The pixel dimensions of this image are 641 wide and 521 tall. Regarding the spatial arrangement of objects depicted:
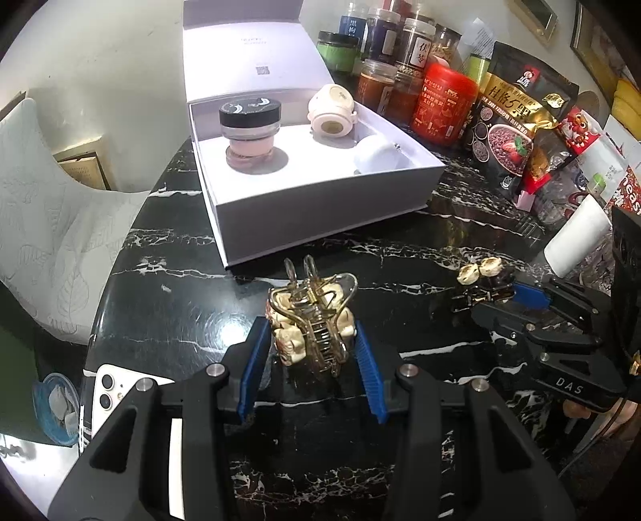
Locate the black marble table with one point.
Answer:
[180,289]

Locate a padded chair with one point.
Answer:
(44, 225)

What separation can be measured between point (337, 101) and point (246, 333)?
0.300m

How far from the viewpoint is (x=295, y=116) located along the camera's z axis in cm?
33.3

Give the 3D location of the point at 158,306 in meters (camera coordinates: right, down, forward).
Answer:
(-0.113, 0.037, 0.152)

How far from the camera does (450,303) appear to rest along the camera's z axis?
0.188 metres

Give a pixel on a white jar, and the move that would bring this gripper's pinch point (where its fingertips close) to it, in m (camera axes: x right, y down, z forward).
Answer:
(375,154), offset (0.065, -0.141, 0.104)

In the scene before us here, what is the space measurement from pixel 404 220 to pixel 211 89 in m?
0.296

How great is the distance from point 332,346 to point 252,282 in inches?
3.72

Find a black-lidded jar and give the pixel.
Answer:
[249, 132]

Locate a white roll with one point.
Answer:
(577, 237)

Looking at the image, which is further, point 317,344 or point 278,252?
point 278,252

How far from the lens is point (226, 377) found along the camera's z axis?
7.3 centimetres

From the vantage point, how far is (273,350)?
0.149 m

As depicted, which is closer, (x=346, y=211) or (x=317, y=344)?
(x=317, y=344)

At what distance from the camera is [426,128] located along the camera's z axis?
38.4 centimetres

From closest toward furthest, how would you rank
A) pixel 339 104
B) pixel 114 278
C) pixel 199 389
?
pixel 199 389
pixel 114 278
pixel 339 104

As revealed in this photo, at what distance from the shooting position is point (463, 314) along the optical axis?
0.183 metres

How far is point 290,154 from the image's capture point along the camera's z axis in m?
0.282

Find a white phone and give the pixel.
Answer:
(108, 397)

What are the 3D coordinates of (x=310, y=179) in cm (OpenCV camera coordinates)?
(-0.3, -8.2, 25.5)

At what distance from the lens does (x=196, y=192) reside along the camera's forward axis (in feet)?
0.747

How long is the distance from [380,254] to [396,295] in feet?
0.135
